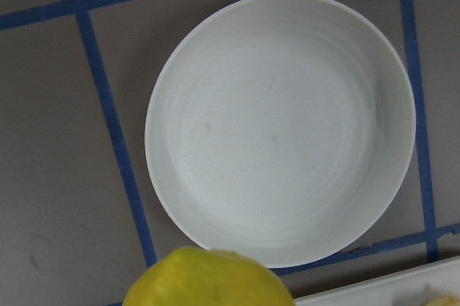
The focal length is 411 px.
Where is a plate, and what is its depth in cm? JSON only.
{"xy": [278, 124], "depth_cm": 31.8}
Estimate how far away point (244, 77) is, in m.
0.31
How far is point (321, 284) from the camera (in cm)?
36.0
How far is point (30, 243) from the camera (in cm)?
33.3
